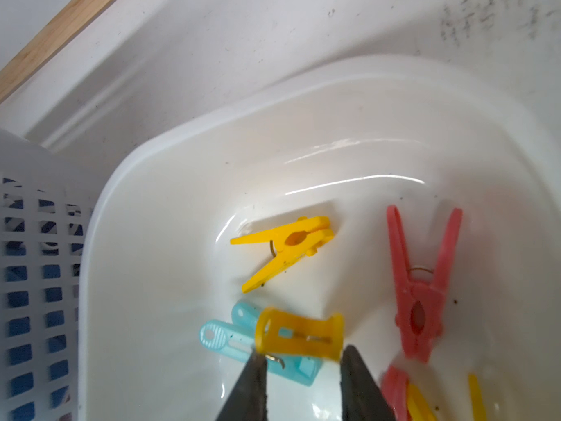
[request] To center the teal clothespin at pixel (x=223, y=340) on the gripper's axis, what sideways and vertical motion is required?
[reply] Left 0.036 m, then down 0.021 m
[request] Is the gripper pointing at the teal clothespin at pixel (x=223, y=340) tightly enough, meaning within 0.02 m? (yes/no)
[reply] No
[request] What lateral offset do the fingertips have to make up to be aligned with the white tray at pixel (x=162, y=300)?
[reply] Left 0.069 m
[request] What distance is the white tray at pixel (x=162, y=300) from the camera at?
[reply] ~0.136 m
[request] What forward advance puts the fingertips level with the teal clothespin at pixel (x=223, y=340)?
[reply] ~0.023 m
